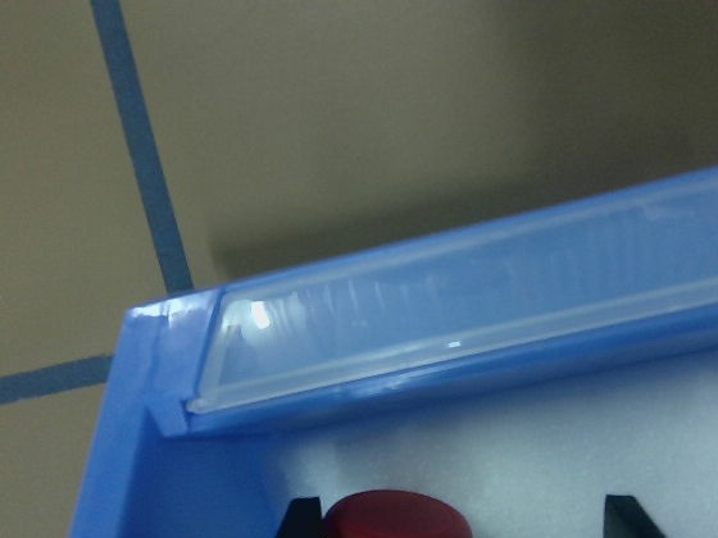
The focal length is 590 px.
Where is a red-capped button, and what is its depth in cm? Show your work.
Location: (398, 534)
Endpoints: (326, 535), (471, 535)
Size in pixels = 471 - 326 = 145 px
Real size ≈ 3.6 cm
Depth = focal length * real size / size in pixels = 590 * 3.6 / 145 = 14.6 cm
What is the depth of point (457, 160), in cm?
18.7
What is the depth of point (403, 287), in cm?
14.1
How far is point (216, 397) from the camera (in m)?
0.136
